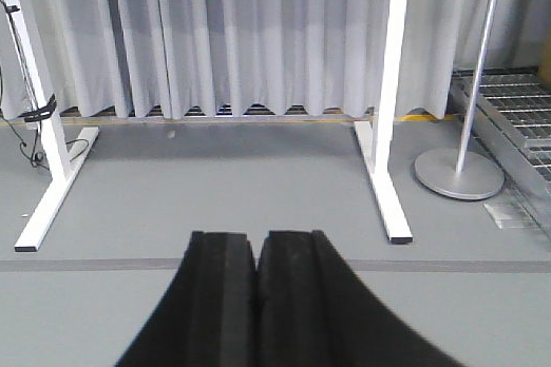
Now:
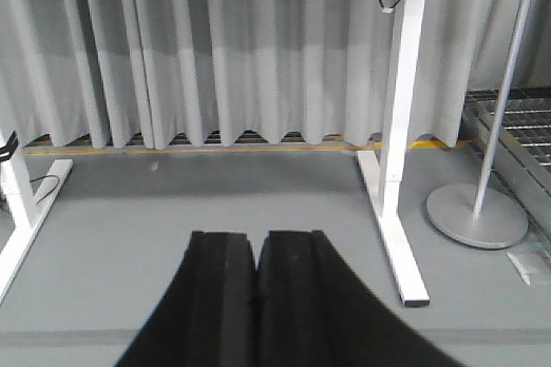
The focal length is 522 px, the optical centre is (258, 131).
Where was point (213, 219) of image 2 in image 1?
[225, 177]
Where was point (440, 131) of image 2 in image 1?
[430, 105]
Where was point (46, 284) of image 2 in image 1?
[81, 225]
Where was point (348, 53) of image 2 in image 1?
[347, 32]
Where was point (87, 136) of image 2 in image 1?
[111, 108]
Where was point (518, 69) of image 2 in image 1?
[503, 49]
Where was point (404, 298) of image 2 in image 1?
[391, 236]
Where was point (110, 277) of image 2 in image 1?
[136, 221]
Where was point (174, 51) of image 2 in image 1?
[191, 30]
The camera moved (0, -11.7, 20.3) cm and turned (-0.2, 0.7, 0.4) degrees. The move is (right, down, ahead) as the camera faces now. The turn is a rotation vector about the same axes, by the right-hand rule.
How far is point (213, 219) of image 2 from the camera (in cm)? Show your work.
In image 1: (225, 177)
Lens distortion: small
Without the rotation = (225, 177) rotated by (0.2, -0.7, -0.4) degrees = (219, 175)
Parallax in y = 175 - 219 = -44 px
Pixels from centre = 175 - 131 = 44 px
Depth = (focal length * move down - pixels from centre * move ahead) / parallax = (522 * (-11.7) - 44 * 20.3) / (-44) = (-6107.4 - 893.2) / (-44) = -7000.6 / (-44) = 159.1 cm
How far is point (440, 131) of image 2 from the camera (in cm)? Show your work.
In image 1: (430, 105)
Lens distortion: small
Without the rotation = (430, 105) rotated by (0.2, -0.7, -0.4) degrees = (423, 102)
Parallax in y = 102 - 131 = -29 px
Pixels from centre = 102 - 131 = -29 px
Depth = (focal length * move down - pixels from centre * move ahead) / parallax = (522 * (-11.7) - (-29) * 20.3) / (-29) = (-6107.4 - (-588.7)) / (-29) = -5518.7 / (-29) = 190.3 cm
